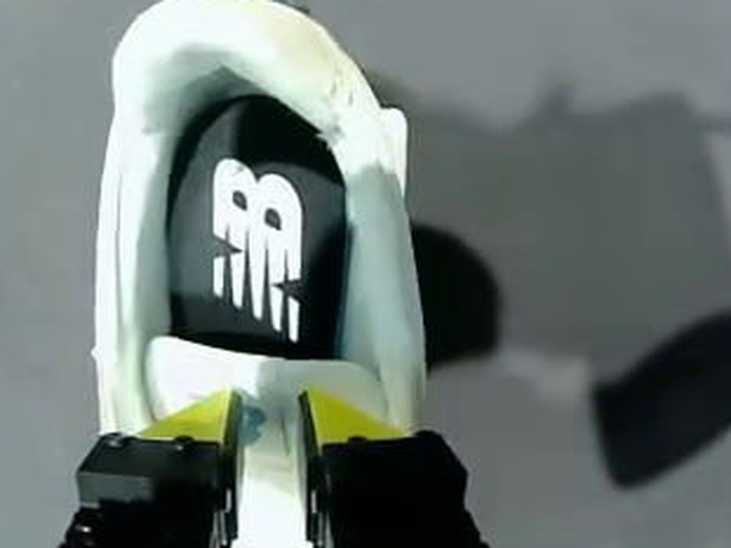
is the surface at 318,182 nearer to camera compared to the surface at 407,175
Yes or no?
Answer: yes
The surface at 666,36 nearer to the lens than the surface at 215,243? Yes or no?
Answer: no
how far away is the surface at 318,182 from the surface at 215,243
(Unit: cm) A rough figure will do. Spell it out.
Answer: four centimetres
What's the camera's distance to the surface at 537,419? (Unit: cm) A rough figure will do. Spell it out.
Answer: twenty-one centimetres
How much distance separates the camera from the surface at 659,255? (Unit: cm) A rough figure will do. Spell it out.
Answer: twenty centimetres
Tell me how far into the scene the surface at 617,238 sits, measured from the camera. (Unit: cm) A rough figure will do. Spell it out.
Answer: twenty centimetres
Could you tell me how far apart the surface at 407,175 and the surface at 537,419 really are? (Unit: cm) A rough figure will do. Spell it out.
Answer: twelve centimetres
